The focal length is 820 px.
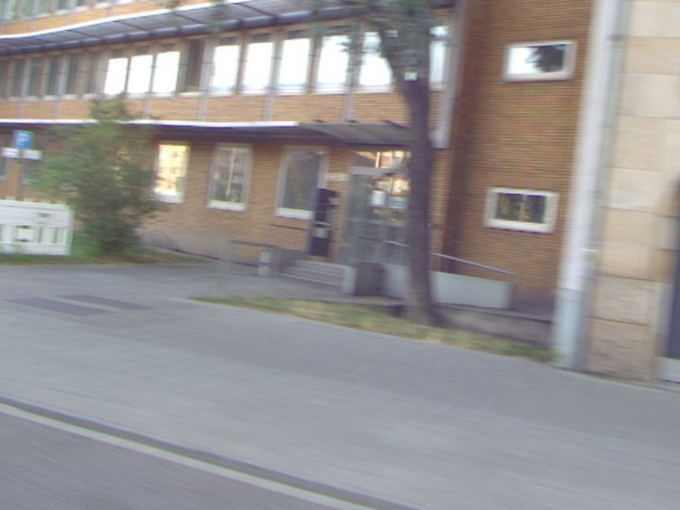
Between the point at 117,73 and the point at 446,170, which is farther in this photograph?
the point at 117,73

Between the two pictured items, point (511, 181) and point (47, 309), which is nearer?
point (47, 309)

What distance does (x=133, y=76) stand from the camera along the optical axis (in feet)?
89.9

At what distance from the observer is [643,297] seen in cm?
1027

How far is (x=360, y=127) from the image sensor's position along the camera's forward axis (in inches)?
789

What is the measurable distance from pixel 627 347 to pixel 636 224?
1536mm

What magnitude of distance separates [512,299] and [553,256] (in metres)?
1.26

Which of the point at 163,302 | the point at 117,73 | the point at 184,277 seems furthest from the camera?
the point at 117,73

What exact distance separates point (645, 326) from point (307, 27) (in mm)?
5584

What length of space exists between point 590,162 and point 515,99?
7.01 metres

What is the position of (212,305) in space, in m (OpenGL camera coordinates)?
(-1.92, -0.74, -12.69)

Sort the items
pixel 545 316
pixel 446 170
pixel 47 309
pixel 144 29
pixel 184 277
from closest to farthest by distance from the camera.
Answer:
pixel 47 309
pixel 545 316
pixel 184 277
pixel 446 170
pixel 144 29

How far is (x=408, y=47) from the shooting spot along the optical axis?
10.7 metres

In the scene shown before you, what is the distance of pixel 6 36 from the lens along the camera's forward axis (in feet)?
112

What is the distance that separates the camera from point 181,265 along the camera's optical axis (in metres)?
19.8

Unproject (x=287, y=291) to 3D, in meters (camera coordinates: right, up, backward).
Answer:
(-0.98, -0.67, -15.91)

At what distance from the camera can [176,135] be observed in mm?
25180

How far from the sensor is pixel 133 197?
1880 centimetres

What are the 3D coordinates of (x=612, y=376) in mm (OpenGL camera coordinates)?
(3506, -1497, -10397)

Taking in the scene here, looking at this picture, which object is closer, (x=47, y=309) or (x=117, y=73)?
(x=47, y=309)

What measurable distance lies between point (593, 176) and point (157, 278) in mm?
8630

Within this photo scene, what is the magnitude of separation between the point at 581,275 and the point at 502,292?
4.22 m

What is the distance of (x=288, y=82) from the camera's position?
26.2m
